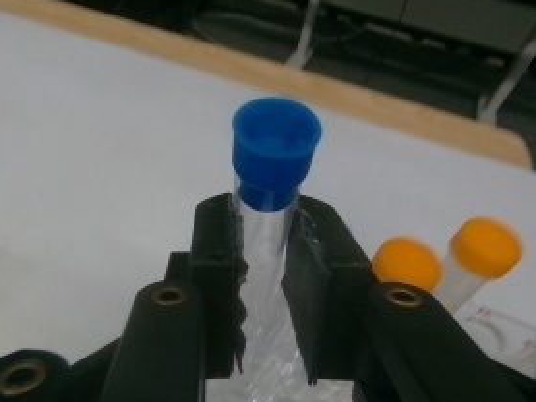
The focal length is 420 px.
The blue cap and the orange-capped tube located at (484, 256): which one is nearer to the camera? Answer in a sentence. The closer one is the blue cap.
